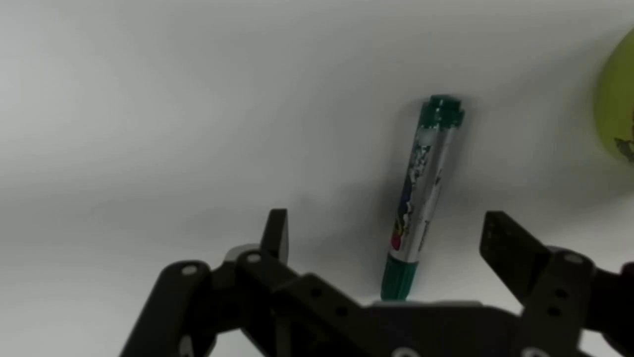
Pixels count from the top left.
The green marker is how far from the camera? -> 7.1 inches.
